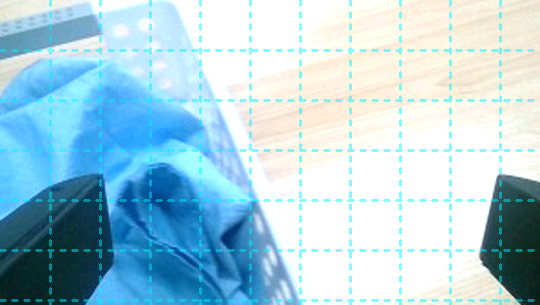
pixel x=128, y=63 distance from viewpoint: 22.2 cm.
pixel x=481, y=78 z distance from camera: 27.5 cm.
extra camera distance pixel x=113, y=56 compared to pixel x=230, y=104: 4.9 cm.
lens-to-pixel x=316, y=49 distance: 28.6 cm.
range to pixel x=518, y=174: 23.5 cm.
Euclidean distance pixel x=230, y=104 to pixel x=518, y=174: 18.7 cm.
